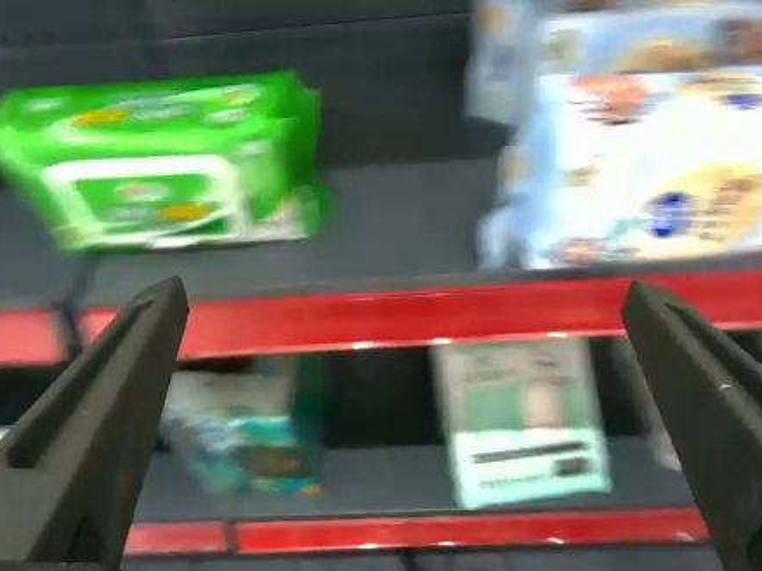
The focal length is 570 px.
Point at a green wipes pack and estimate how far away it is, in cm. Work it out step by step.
Location: (158, 157)
Endpoints: (140, 82), (151, 246)
Apparent size = √((151 - 140)² + (246 - 82)²) = 164 px
Actual size ≈ 10.7 cm
Depth = focal length · actual size / apparent size = 570 · 10.7 / 164 = 37.2 cm
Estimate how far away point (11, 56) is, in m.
0.55
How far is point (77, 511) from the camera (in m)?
0.08
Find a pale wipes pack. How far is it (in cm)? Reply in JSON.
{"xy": [714, 157], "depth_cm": 30.4}
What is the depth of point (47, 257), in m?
0.41
